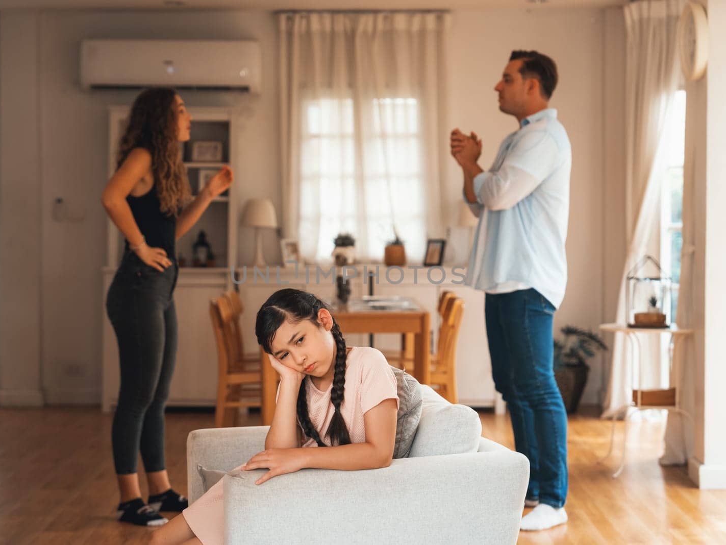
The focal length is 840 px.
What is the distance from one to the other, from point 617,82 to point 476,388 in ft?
7.47

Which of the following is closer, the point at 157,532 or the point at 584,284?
the point at 157,532

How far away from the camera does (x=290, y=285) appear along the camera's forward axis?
18.0 feet

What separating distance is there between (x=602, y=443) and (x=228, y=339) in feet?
6.92

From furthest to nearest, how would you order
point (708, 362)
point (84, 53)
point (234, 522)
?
point (84, 53), point (708, 362), point (234, 522)

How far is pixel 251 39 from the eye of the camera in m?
5.82

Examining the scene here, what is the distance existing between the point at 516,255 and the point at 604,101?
3.07 m

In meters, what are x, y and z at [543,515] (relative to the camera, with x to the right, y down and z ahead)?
(0.65, 0.88, 3.05)

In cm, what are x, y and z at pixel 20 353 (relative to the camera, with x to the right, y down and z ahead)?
(-239, 57, 580)

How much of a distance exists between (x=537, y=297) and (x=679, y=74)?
2.84 meters

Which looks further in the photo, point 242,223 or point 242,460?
point 242,223

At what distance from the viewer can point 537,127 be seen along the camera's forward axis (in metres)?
3.13

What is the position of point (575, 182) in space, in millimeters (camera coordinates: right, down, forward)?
(1462, -622, 5804)

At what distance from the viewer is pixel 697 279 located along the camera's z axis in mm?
3784

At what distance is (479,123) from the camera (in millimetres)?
5810

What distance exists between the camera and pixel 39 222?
5788 millimetres

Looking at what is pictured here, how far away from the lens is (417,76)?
577cm

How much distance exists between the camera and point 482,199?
10.3 ft

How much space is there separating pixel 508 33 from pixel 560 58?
15.7 inches

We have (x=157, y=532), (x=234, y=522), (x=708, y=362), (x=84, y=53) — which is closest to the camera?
(x=234, y=522)

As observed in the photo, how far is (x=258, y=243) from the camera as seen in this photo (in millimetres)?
5686

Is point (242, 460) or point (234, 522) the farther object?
point (242, 460)

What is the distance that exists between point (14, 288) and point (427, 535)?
4.85m
